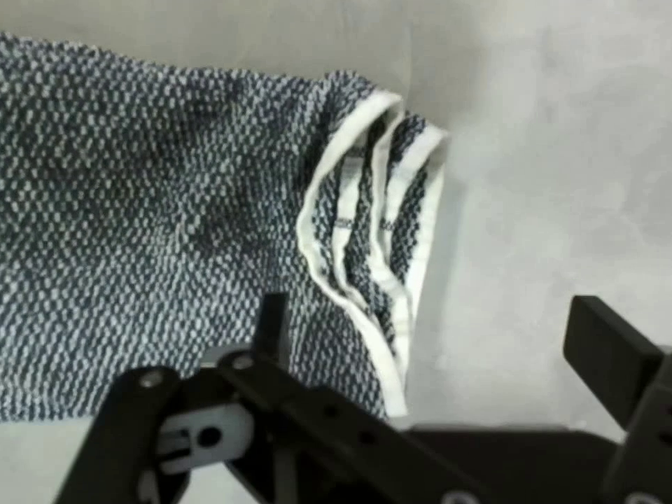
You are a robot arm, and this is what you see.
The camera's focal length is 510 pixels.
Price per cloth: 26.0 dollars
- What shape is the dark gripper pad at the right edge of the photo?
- Blocky, like a rectangular box
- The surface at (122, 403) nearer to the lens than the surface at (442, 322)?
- yep
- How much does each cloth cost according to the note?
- Each cloth costs 26.0 dollars.
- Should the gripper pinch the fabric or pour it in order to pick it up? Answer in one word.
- Pinch
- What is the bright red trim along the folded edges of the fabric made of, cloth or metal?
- The trim is white, and it's cloth.
